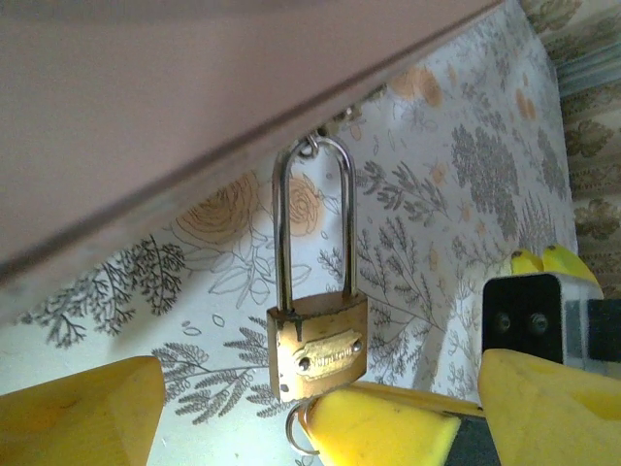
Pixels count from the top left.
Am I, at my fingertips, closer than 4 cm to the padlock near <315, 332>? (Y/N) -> Y
